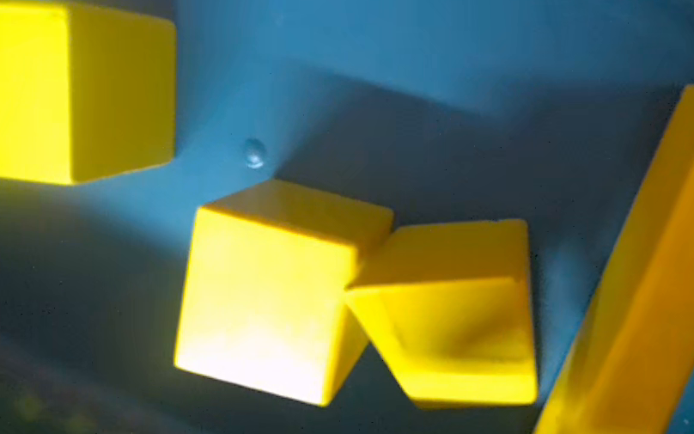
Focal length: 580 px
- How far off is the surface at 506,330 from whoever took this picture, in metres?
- ~0.098 metres
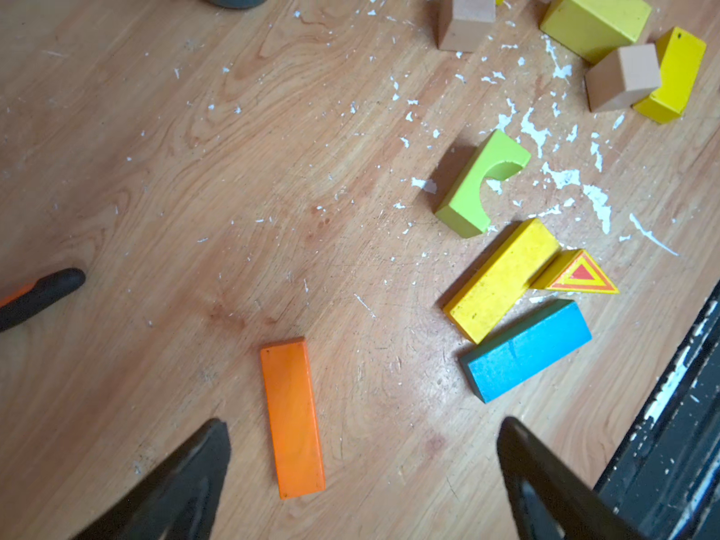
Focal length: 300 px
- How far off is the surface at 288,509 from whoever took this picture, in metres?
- ~0.207 metres
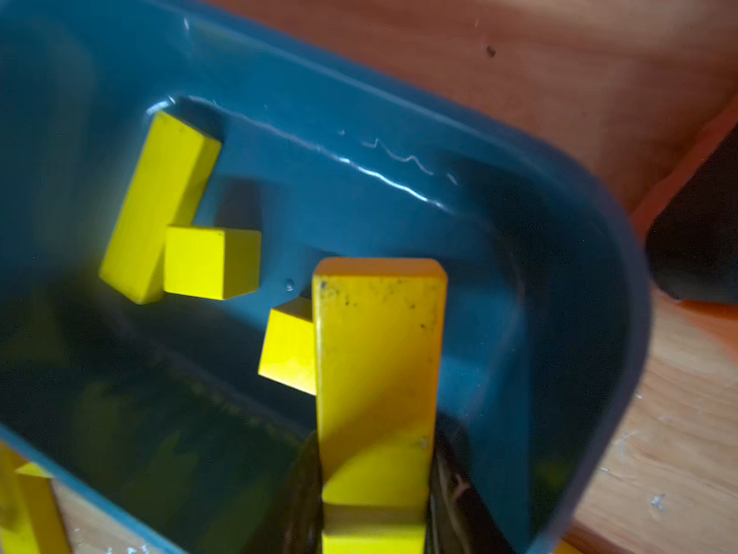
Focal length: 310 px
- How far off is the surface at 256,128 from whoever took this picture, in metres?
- ~0.164 metres
